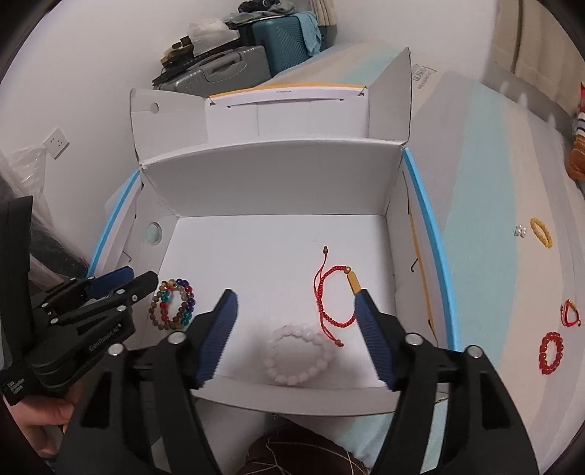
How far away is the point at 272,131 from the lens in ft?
1.375

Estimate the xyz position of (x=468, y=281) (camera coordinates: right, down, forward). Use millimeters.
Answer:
(222, 57, 229)

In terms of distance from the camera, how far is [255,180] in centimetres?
26.6

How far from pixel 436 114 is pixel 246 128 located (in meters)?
0.513

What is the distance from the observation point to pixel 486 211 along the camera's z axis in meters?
0.287

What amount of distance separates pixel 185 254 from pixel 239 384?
7.89 inches

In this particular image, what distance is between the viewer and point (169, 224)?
0.314 metres

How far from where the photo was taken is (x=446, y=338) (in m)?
0.113

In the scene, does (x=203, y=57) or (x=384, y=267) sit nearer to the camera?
(x=384, y=267)

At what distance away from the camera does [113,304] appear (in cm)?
10.8

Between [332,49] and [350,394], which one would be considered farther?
[332,49]

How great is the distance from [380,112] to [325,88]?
0.142 m

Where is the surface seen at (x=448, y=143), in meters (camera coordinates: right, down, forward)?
(0.341, -0.217, 0.398)

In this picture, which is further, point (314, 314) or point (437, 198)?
point (437, 198)

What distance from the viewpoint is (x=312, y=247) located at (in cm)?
28.5

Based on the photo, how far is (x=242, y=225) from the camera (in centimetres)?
31.5

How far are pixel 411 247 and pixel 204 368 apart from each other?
0.631 ft

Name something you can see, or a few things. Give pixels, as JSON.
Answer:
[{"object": "bedsheet", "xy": [493, 182]}, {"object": "pink bracelet", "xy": [296, 353]}, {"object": "red cord bracelet", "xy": [334, 296]}]
